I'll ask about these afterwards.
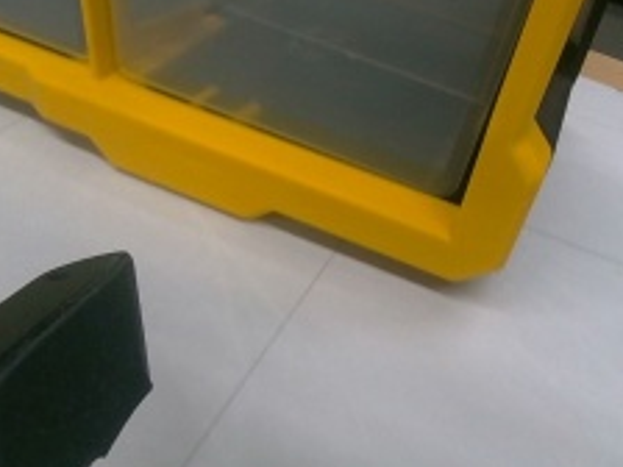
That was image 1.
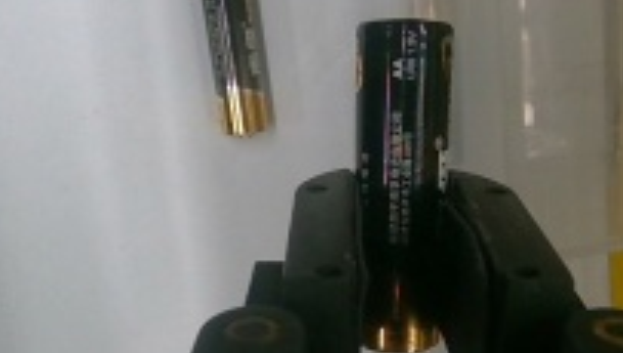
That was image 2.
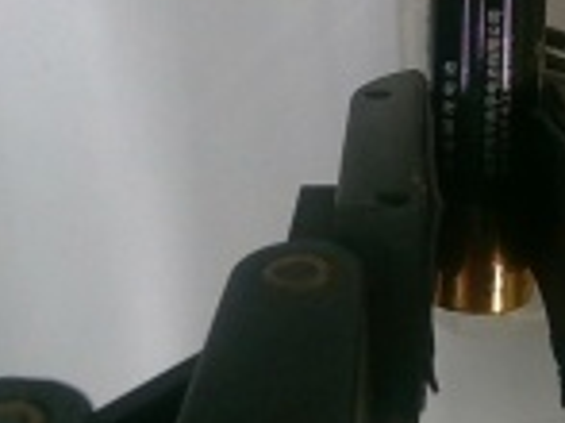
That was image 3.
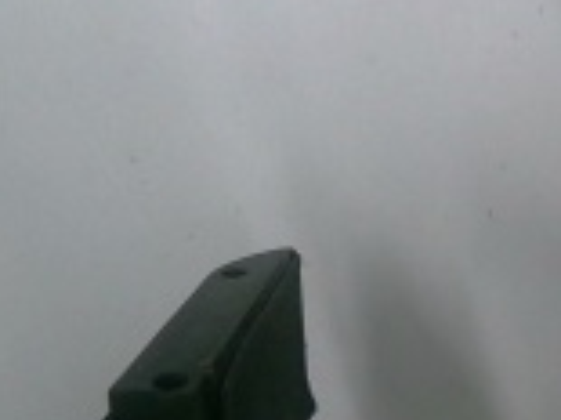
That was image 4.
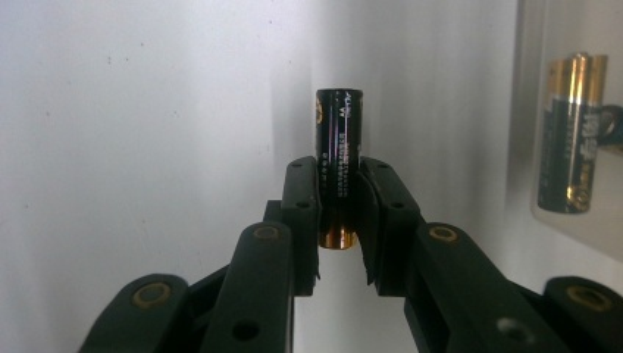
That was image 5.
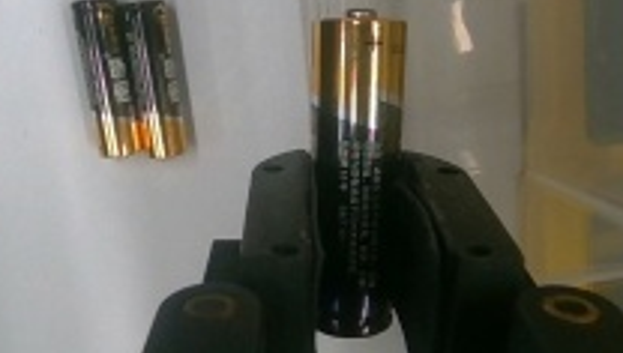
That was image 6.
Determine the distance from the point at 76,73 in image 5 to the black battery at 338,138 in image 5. Approx. 10.0 centimetres
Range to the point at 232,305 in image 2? Approx. 22.5 centimetres
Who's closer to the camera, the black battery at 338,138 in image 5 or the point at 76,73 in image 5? The black battery at 338,138 in image 5
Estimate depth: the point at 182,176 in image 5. Approx. 12.6 centimetres
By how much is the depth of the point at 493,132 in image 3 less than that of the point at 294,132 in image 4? 2.3 centimetres
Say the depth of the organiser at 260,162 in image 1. Approx. 17.8 centimetres
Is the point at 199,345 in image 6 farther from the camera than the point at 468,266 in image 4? Nope
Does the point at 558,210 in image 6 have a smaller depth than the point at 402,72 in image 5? Nope
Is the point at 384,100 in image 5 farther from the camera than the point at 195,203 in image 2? Nope
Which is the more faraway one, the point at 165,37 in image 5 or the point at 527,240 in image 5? The point at 527,240 in image 5
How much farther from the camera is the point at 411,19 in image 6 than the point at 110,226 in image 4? 9.2 centimetres
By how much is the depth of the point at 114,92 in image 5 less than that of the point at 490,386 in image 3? 13.8 centimetres
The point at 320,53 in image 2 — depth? Approx. 21.4 centimetres
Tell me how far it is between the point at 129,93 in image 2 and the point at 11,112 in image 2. Approx. 3.6 centimetres
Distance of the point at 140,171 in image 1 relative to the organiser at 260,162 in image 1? Approx. 4.5 centimetres
